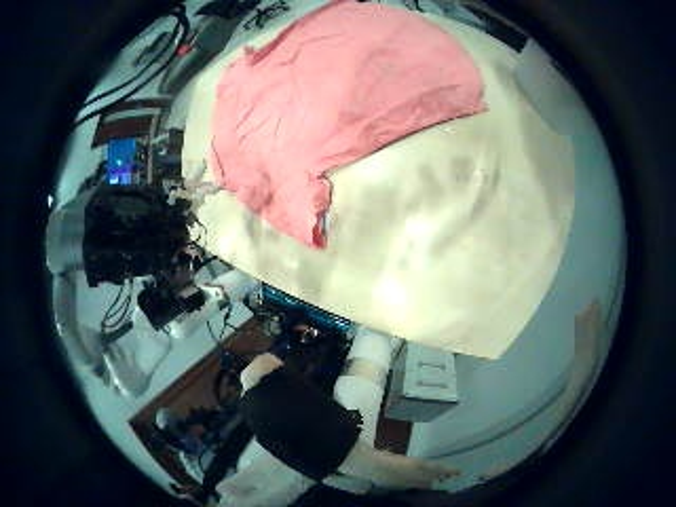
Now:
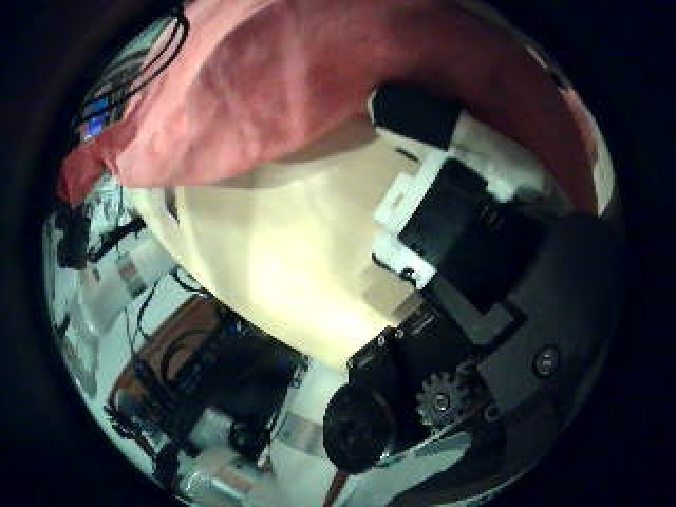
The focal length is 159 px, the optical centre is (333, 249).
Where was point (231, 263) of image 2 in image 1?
[320, 268]
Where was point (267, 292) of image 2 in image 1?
[338, 279]
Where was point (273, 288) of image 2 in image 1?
[342, 275]
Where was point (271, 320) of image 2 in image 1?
[337, 298]
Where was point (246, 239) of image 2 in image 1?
[332, 255]
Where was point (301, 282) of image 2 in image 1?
[354, 268]
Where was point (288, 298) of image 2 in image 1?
[348, 279]
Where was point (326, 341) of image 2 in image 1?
[366, 302]
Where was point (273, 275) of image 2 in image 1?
[343, 269]
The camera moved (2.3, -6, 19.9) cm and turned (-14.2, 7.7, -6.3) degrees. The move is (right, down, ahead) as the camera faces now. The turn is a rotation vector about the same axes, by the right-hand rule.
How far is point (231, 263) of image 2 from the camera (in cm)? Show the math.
Same point in image 1: (320, 268)
Lens distortion: too large to triangulate
Depth by eye: about 13.3 cm
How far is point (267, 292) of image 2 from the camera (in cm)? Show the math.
Same point in image 1: (338, 279)
Lens distortion: small
Corrected for the turn = (338, 279) rotated by (14.2, -7.7, 6.3) degrees = (315, 238)
Parallax in y = 238 - 292 = -54 px
Pixels from centre = 238 - 249 = -11 px
Depth = (focal length * move down - pixels from centre * move ahead) / parallax = (159 * (-6) - (-11) * 19.9) / (-54) = (-954 - (-218.9)) / (-54) = -735.1 / (-54) = 13.6 cm
